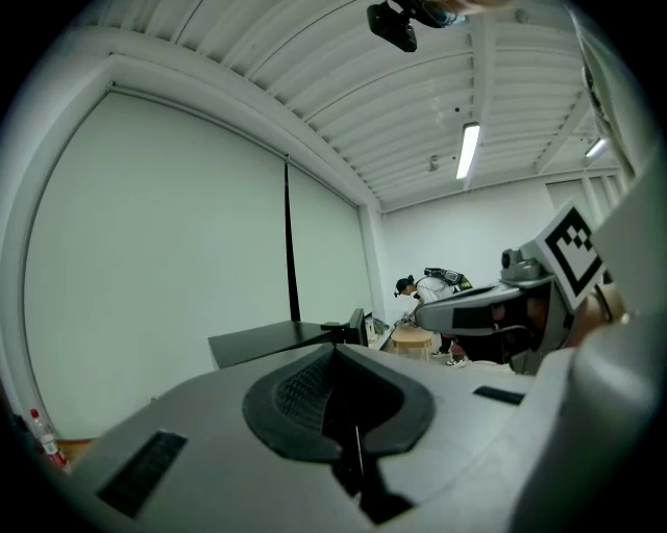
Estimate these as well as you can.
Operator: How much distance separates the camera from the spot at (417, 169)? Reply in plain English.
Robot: From the lens, the spot at (417, 169) is about 234.7 centimetres away.
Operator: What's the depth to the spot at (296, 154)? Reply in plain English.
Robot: The spot at (296, 154) has a depth from the camera of 150.6 centimetres.
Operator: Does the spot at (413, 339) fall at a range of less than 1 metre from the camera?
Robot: no
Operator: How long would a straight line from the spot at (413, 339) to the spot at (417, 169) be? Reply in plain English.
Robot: The Euclidean distance from the spot at (413, 339) to the spot at (417, 169) measures 275.4 centimetres.
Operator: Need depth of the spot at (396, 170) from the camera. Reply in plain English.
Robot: In camera coordinates, the spot at (396, 170) has a depth of 239.9 centimetres.
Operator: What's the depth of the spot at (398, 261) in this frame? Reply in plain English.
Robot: The distance from the camera to the spot at (398, 261) is 346.9 centimetres.
